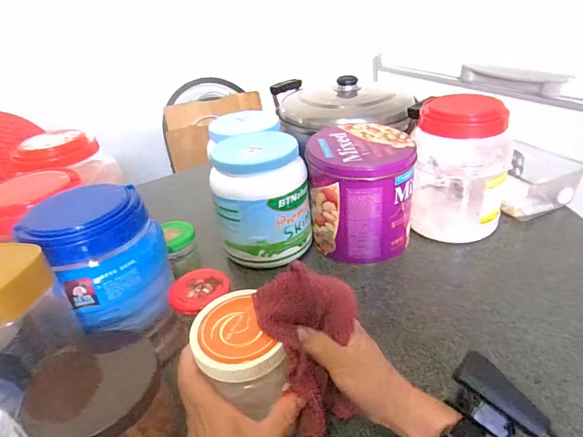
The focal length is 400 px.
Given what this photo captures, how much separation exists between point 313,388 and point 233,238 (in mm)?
283

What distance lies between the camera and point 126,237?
413 millimetres

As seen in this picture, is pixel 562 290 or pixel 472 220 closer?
pixel 562 290

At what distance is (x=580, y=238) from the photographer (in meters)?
0.585

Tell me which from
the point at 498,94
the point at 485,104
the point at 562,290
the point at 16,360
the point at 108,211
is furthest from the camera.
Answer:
the point at 498,94

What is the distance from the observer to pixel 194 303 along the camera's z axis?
1.385 feet

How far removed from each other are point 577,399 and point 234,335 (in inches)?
13.25

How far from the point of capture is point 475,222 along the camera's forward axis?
1.922ft

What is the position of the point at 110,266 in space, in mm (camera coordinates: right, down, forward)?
(-182, 48, 404)

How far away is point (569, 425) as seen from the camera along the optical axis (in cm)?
36.8

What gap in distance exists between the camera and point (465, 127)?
549 mm

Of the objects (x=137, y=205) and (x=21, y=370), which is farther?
(x=137, y=205)

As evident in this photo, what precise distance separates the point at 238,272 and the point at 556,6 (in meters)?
1.615

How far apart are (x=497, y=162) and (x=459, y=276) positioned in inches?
6.32

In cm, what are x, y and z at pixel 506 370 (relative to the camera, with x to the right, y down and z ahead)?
(22.5, 15.9, 42.0)

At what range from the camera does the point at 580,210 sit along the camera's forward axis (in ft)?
3.650

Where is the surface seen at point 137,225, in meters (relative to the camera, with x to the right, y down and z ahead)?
(-0.161, 0.007, 0.420)

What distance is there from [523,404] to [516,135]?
103.6 centimetres

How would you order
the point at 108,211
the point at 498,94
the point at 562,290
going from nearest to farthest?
the point at 108,211
the point at 562,290
the point at 498,94

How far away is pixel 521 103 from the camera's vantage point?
1112mm

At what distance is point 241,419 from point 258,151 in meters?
0.346

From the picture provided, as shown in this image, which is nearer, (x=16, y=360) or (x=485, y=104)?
(x=16, y=360)

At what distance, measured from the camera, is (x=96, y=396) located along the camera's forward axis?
1.289 feet
